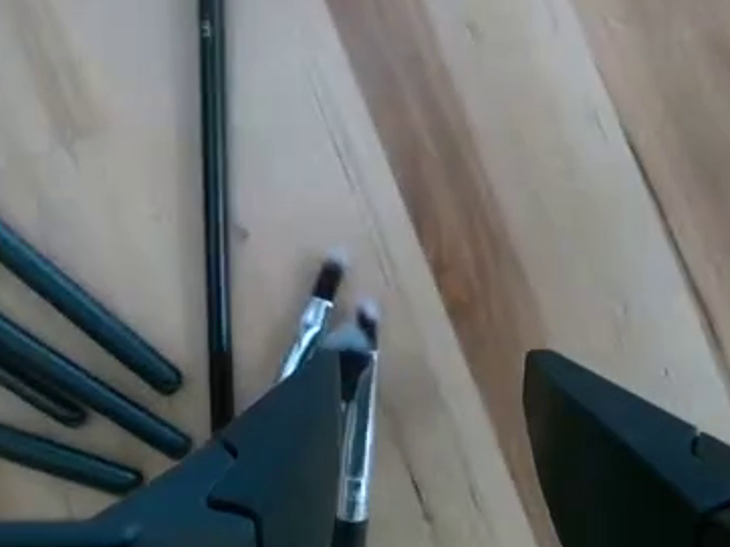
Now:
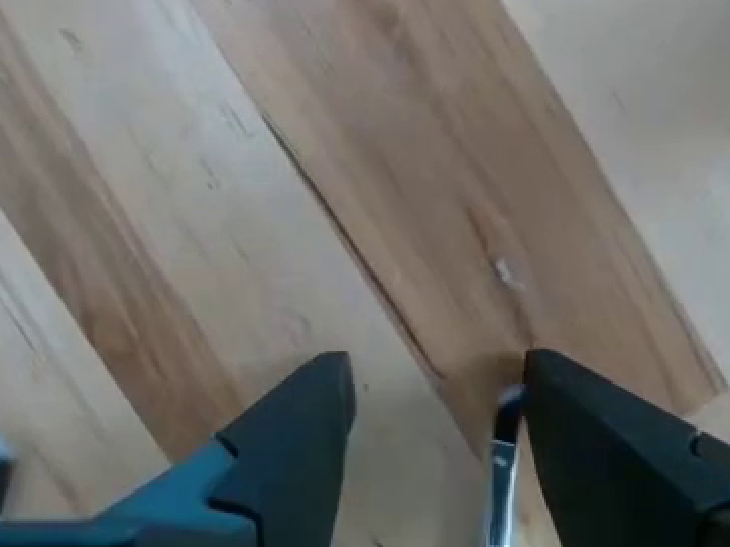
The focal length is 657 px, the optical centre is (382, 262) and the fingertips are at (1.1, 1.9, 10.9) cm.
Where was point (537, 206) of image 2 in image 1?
out of view
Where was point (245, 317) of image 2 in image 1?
[574, 291]
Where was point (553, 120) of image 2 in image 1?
out of view
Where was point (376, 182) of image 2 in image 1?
[706, 198]
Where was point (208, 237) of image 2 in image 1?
[556, 215]
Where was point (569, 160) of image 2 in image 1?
out of view
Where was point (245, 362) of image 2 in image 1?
[566, 332]
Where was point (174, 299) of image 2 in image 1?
[517, 267]
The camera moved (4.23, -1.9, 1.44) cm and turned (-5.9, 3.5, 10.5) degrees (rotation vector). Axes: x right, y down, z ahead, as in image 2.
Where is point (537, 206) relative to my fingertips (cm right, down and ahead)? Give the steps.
Same point in image 1: out of view, so can't triangulate
Depth by eye ≈ 9.3 cm
Right of the camera = (x - centre x) · depth / focal length = (537 - 382) · 9.3 / 657 = 2.2 cm
Down from the camera = (y - centre y) · depth / focal length = (206 - 262) · 9.3 / 657 = -0.8 cm
Offset = (right, down, depth) - fingertips = (2.2, -0.8, 9.3) - (1.1, 1.9, 10.9) = (1.1, -2.7, -1.6) cm
Between the fingers? no
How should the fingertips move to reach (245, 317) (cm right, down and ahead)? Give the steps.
Same point in image 1: (574, 291)
Lens distortion: small
Without the rotation = (574, 291) rotated by (5.9, -3.5, -10.5) degrees = (528, 192)
Parallax in x = 528 - 245 = 283 px
Pixels from centre = 528 - 382 = 146 px
Depth = (focal length · move right - pixels from centre · move ahead) / parallax = (657 · 4.23 - 146 · 1.44) / 283 = (2779.11 - 210.24) / 283 = 2568.87 / 283 = 9.1 cm
Right of the camera = (x - centre x) · depth / focal length = (245 - 382) · 9.1 / 657 = -1.9 cm
Down from the camera = (y - centre y) · depth / focal length = (317 - 262) · 9.1 / 657 = 0.8 cm
Offset = (right, down, depth) - fingertips = (-1.9, 0.8, 9.1) - (1.1, 1.9, 10.9) = (-3.0, -1.1, -1.8) cm
Between the fingers? maybe
